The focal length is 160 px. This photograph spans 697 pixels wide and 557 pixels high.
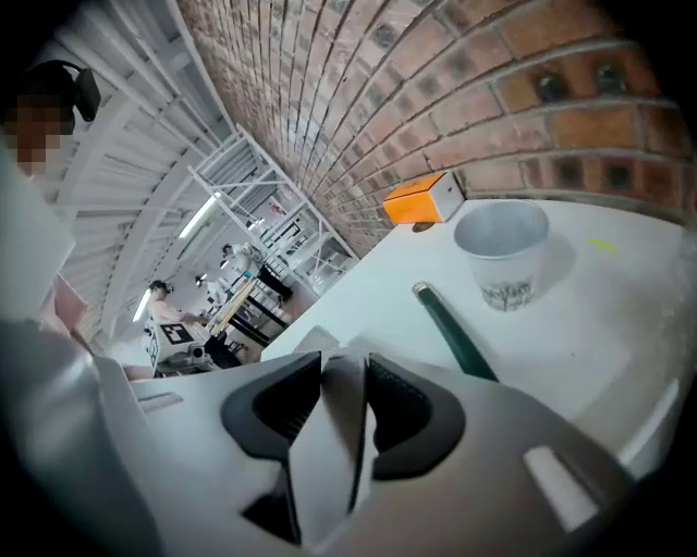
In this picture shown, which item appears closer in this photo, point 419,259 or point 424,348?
point 424,348

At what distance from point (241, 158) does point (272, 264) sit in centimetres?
256.2

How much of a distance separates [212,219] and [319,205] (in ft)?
12.611

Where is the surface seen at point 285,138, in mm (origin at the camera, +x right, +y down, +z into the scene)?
(-338, -751, 732)

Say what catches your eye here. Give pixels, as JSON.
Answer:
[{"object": "lid", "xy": [345, 394]}]

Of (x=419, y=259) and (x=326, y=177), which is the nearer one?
(x=419, y=259)

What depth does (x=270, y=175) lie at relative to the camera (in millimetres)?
1327

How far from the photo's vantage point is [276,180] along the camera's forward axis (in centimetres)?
148.6

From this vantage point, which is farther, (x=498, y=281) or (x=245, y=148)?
(x=245, y=148)

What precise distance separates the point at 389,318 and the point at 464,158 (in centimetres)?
31.3

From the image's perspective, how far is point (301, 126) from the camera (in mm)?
536

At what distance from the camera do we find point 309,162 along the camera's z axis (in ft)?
2.567

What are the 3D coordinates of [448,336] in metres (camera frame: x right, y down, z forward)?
(0.094, 0.058, 0.134)

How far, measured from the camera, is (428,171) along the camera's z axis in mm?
317

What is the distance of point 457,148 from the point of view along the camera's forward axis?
0.723 feet

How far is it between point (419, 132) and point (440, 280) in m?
0.294

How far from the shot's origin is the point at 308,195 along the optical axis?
4.483 ft

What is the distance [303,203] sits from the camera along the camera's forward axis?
139.6cm
